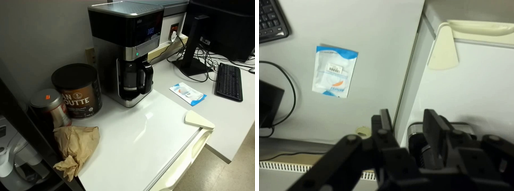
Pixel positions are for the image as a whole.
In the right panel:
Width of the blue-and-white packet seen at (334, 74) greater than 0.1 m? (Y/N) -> Y
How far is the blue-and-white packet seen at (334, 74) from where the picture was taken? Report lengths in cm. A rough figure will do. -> The blue-and-white packet seen at (334, 74) sits about 76 cm away.
